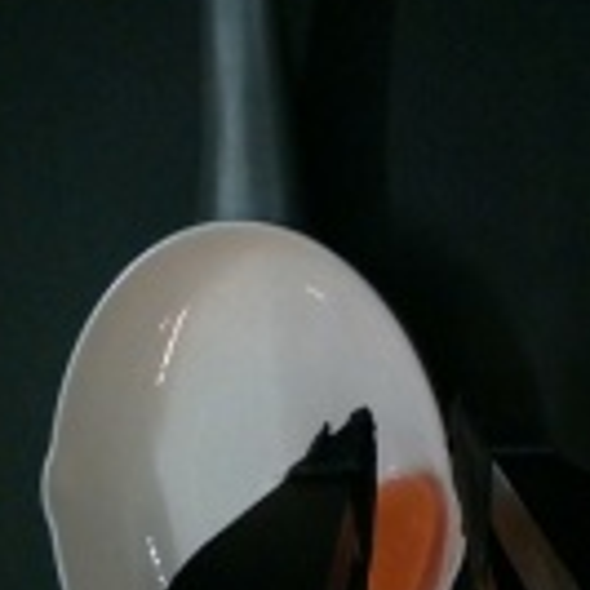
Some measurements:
Tell me by how much the spot at pixel (153, 228) is farther from the camera than the spot at pixel (525, 392).
around 47 mm
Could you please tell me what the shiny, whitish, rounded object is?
It appears to be a pan with a white interior.
I need the actual distance from the pan at (210, 414) to the spot at pixel (521, 42), not the on-screen one.
around 117 mm
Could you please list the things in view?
Pan, orange object, dark gripper.
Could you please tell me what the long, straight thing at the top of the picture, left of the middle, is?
It is a grey handle.
